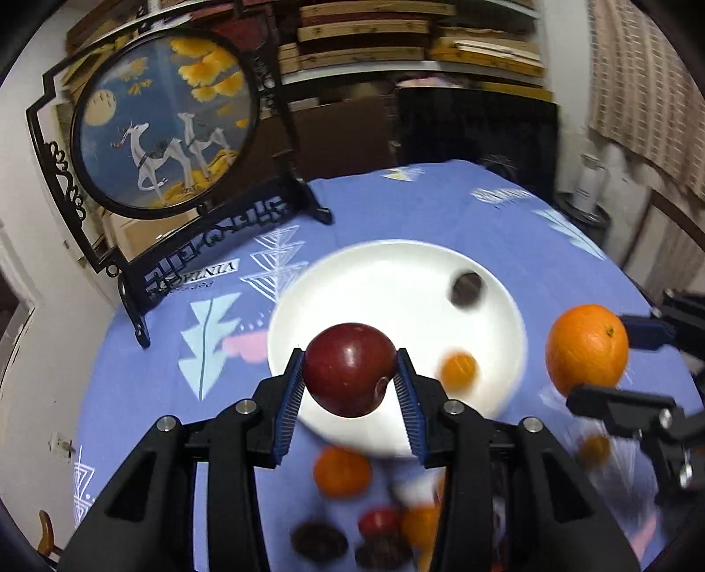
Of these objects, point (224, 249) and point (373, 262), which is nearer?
point (373, 262)

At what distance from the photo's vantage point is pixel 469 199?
17.82 inches

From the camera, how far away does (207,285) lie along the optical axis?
1.281 feet

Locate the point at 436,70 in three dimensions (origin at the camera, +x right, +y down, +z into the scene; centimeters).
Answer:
(39.7, -98.8, 87.5)

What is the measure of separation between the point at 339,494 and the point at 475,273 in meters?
0.26

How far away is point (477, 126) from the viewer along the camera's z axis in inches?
37.21

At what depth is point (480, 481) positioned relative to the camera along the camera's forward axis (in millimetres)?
46

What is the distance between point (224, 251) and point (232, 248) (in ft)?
0.06

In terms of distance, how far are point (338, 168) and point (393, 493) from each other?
1.16 meters

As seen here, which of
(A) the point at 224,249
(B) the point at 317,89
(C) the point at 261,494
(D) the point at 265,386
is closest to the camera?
(D) the point at 265,386

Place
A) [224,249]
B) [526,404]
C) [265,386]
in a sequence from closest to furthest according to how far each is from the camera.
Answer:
[265,386] → [526,404] → [224,249]

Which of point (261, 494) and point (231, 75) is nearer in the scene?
point (261, 494)

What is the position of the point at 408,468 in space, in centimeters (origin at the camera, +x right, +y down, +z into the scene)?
(4.9, 14.7, 18.3)

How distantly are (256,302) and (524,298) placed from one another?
0.35 meters

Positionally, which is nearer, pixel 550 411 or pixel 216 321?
pixel 550 411

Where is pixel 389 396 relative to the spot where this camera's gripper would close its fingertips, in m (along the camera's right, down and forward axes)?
(0.037, 0.062, 0.099)

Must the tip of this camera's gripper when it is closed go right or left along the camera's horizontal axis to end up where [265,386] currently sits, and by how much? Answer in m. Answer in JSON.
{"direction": "left", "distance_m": 0.030}

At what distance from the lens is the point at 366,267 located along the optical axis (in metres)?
0.34

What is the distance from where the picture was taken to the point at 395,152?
1086mm

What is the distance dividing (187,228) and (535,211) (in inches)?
23.89

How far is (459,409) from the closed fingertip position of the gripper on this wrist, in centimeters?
6.7

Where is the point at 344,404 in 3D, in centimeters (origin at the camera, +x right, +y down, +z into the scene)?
(-0.2, 4.4, 9.8)

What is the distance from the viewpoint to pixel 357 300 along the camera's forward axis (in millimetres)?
317

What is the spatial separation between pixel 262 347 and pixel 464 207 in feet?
1.30

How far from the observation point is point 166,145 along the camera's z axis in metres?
0.28

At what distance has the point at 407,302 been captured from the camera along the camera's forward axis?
0.31 m

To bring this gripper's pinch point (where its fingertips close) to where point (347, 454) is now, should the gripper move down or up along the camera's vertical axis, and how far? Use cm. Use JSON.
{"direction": "down", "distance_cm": 8.6}
